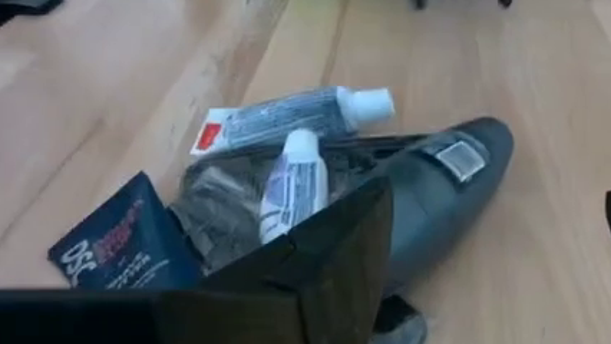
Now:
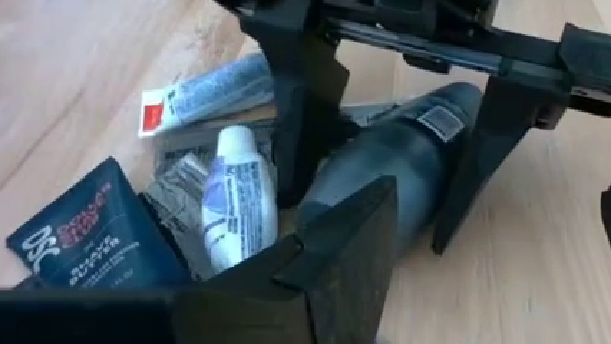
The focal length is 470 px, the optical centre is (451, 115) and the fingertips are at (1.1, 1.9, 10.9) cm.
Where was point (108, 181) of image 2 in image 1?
[140, 196]
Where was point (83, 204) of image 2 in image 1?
[117, 218]
